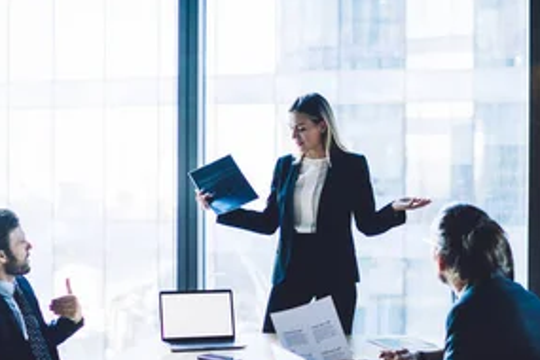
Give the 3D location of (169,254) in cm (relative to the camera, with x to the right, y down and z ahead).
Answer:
(-47, 35, 428)

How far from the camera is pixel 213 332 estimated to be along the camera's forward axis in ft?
10.3

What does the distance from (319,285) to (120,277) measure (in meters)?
1.26

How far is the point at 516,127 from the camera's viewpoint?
4.01m

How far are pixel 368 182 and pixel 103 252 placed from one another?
1.47 metres

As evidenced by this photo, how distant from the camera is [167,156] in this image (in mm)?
4269

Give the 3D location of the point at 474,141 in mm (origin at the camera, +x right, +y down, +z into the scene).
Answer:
(951, -181, 4061)

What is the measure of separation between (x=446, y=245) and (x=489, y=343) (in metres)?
0.32

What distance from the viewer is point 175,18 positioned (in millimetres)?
4199

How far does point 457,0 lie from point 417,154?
74 centimetres

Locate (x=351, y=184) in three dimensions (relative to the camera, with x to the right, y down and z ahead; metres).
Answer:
(0.33, 0.02, 3.61)

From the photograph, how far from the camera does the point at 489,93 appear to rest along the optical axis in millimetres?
4036

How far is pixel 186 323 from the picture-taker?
3161mm

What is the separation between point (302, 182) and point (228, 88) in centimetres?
81

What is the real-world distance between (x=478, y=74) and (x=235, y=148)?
1.19m

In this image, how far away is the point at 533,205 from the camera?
12.9ft

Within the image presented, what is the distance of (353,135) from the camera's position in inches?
164

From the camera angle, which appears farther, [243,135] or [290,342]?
[243,135]

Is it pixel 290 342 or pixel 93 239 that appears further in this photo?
pixel 93 239

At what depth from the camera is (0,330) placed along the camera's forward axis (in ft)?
9.03
